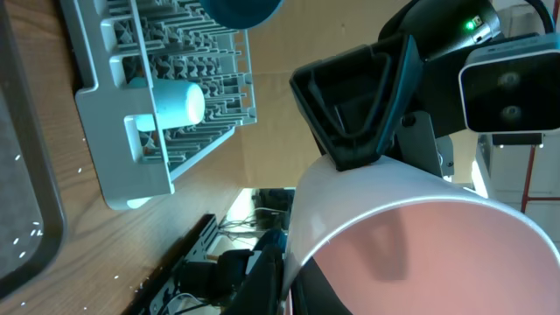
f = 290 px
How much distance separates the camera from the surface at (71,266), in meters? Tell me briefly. Maybe 0.335 m.
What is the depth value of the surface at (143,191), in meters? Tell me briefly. 0.381 m from the camera.
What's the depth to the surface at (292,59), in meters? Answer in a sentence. The depth is 0.904 m.
